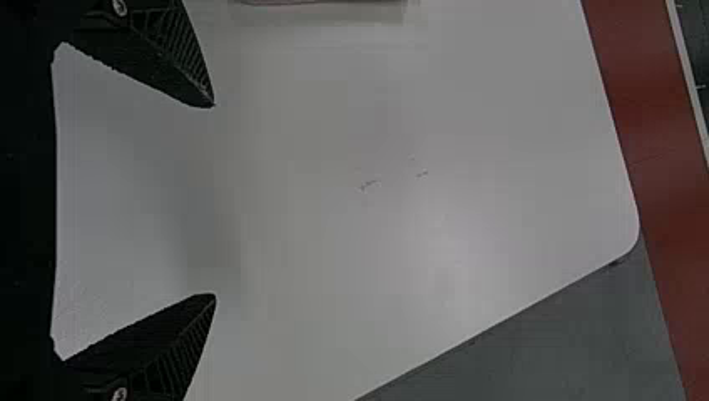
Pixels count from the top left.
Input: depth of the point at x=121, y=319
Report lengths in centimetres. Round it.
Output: 19
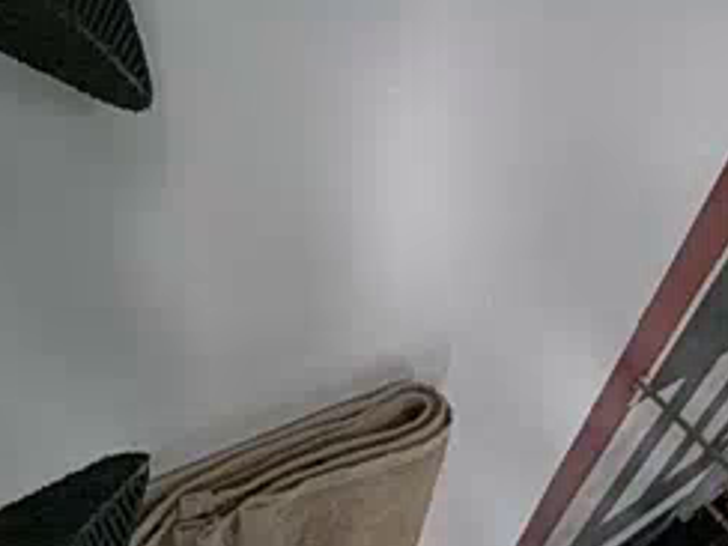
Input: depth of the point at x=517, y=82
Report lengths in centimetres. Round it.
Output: 27
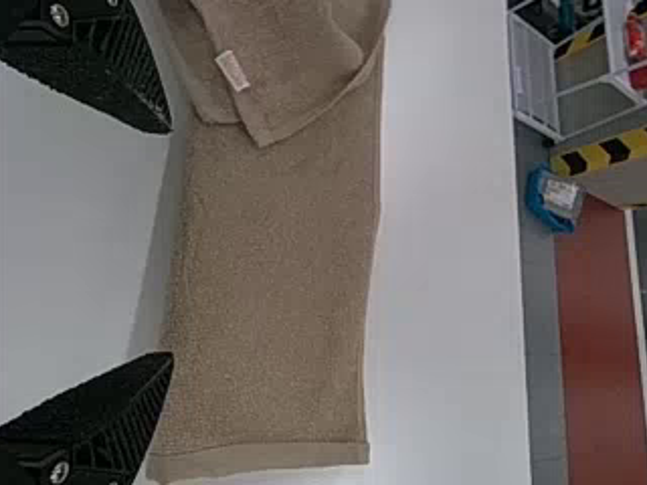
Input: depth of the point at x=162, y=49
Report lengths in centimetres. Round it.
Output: 32
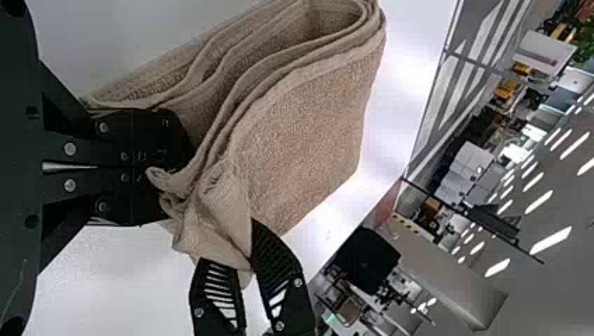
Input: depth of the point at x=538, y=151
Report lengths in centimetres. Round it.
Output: 776
